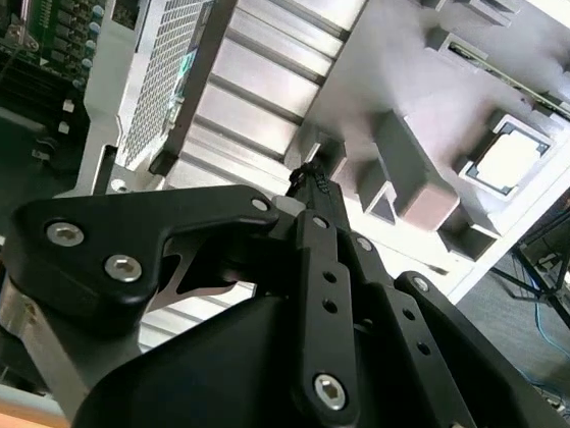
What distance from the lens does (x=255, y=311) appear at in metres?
0.083

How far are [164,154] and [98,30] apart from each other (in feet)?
0.351

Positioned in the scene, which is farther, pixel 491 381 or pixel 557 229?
pixel 557 229

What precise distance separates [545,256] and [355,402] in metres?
1.596

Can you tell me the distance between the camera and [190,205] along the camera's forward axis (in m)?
0.101

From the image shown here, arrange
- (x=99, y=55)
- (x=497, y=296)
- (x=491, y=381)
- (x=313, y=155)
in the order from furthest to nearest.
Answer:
(x=497, y=296) > (x=313, y=155) > (x=99, y=55) > (x=491, y=381)

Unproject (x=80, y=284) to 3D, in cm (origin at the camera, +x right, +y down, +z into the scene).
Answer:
(-3.5, 1.2, 6.8)

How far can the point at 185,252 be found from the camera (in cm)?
9.7

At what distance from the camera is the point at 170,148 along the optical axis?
14.23 inches

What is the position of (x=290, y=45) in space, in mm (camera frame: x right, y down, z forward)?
(4, -138, 331)

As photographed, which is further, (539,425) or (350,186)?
(350,186)

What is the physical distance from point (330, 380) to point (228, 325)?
22 millimetres

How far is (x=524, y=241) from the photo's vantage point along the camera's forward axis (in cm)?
126.4

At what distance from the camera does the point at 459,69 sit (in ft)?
1.078

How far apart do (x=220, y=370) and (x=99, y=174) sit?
0.189 meters

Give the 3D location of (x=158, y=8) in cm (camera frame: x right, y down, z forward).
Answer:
(-5.7, -9.2, 18.1)

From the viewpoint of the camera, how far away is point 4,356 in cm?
8.6

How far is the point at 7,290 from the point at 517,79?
1.225ft

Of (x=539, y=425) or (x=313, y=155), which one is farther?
(x=313, y=155)

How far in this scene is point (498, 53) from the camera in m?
0.321

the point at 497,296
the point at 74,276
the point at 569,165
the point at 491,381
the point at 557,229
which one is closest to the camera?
the point at 74,276

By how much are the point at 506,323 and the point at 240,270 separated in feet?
5.899

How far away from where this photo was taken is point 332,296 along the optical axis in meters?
0.088
